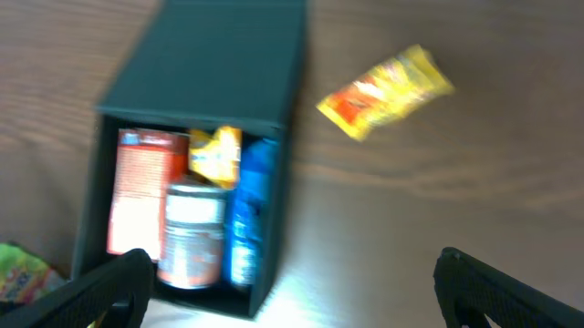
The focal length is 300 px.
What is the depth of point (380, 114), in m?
0.32
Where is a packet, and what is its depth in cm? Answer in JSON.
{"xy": [404, 82], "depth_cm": 31.2}
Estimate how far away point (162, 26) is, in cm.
36.5
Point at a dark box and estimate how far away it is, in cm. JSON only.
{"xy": [207, 77], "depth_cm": 31.5}
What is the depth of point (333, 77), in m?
0.35
